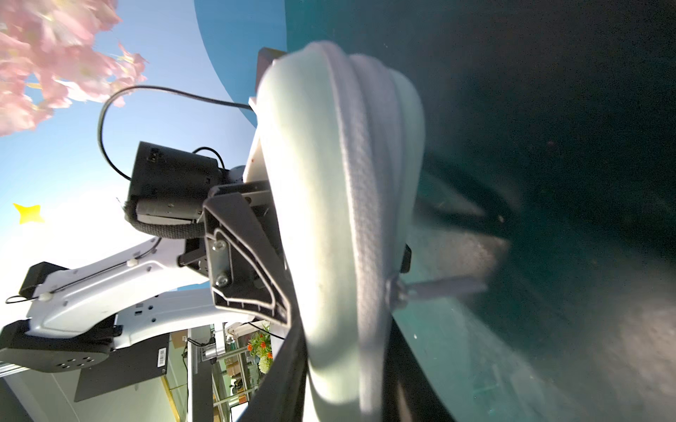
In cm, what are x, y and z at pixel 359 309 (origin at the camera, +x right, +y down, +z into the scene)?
(0.6, 2.8, 6.5)

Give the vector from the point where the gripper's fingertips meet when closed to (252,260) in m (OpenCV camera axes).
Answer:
(-0.047, -0.020, 0.034)

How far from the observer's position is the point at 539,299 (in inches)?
4.45

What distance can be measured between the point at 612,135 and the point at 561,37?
41 millimetres

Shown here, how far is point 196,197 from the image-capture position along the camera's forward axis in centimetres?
19.5

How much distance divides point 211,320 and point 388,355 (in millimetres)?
480

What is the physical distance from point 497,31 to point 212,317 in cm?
53.3

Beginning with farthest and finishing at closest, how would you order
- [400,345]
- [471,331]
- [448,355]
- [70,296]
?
[70,296] → [448,355] → [471,331] → [400,345]

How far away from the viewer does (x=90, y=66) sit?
228 mm

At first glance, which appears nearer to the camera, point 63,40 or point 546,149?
point 546,149

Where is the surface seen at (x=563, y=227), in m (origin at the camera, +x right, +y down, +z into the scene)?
(0.096, 0.012, 0.101)

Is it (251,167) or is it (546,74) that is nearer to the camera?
(546,74)

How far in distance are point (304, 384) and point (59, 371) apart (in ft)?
1.51

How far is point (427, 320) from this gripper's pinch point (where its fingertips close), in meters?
0.13

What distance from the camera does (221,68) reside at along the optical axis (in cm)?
60.1

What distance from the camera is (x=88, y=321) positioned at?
11.92 inches

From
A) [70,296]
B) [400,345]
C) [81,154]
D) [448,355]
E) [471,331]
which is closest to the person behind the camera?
[400,345]

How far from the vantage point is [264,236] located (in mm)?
135

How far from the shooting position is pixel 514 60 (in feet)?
0.36

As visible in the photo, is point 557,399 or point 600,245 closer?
point 600,245

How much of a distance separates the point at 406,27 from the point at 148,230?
0.24 meters

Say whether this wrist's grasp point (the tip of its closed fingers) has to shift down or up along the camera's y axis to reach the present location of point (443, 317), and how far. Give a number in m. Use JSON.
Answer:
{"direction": "down", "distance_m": 0.031}

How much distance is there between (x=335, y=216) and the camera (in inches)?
2.50

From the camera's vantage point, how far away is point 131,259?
0.29 metres

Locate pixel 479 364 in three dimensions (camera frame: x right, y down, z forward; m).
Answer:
(0.089, 0.098, 0.150)

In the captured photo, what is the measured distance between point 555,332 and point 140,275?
38.7 centimetres

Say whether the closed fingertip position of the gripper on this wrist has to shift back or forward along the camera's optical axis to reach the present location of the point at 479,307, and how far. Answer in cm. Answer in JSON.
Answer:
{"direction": "forward", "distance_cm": 4.9}
